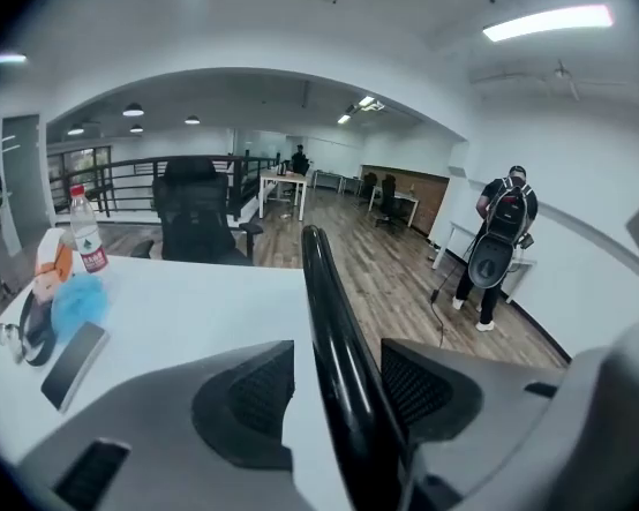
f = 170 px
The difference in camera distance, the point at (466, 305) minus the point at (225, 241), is 0.44 m.
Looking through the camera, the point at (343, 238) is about 2.79 m away.
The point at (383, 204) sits 3.53 m from the camera.
